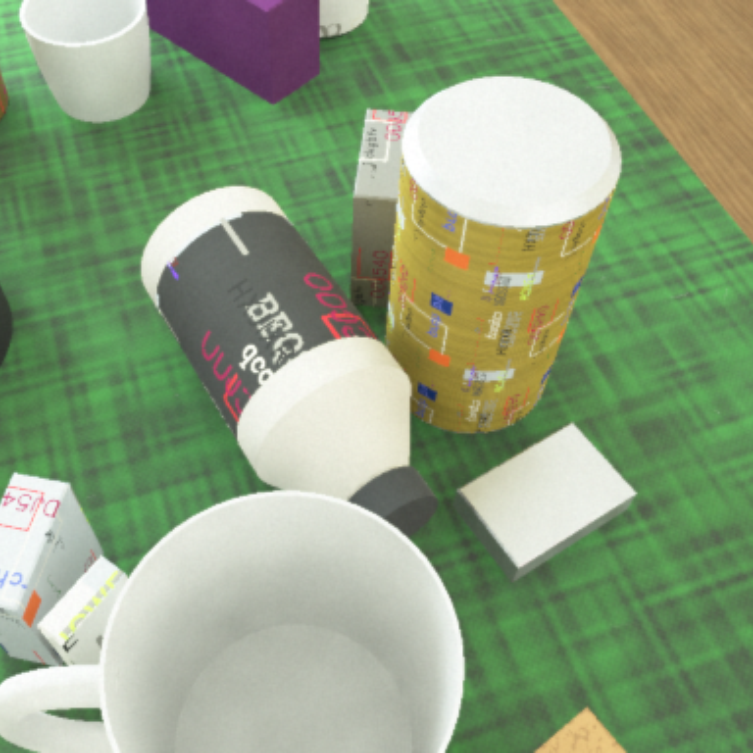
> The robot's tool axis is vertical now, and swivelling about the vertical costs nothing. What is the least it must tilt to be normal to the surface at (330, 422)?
About 38 deg.
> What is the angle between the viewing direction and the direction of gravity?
About 35 deg.
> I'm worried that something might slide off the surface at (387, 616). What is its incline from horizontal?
About 87 deg.
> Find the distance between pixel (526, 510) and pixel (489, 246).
About 10.5cm.
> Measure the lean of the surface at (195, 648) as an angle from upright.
About 5 deg.
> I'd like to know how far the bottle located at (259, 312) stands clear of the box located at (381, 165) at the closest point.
About 1.5cm.
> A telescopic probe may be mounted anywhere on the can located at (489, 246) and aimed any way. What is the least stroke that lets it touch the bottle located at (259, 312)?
About 0.5cm.
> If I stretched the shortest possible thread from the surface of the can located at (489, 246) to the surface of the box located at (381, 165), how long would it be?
About 0.9cm.
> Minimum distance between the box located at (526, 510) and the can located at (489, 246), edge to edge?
About 1.5cm.
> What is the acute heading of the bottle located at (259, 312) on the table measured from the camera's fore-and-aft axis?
About 35 deg.
